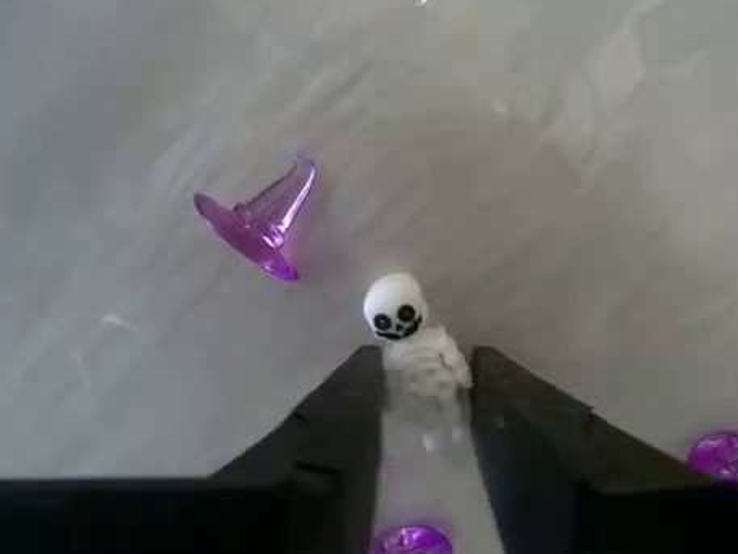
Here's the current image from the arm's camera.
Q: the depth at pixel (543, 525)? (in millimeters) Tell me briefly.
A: Pixel (543, 525) has a depth from the camera of 69 mm.
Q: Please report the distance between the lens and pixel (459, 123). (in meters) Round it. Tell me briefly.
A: The camera sees pixel (459, 123) at a depth of 0.10 m.
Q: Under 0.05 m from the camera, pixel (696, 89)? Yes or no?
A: no
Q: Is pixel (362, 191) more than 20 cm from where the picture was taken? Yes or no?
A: no
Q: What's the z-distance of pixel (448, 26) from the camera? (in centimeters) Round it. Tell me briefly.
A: The z-distance from the camera to pixel (448, 26) is 10 cm.
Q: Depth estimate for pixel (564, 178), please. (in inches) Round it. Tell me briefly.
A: The range from the camera to pixel (564, 178) is 4 in.
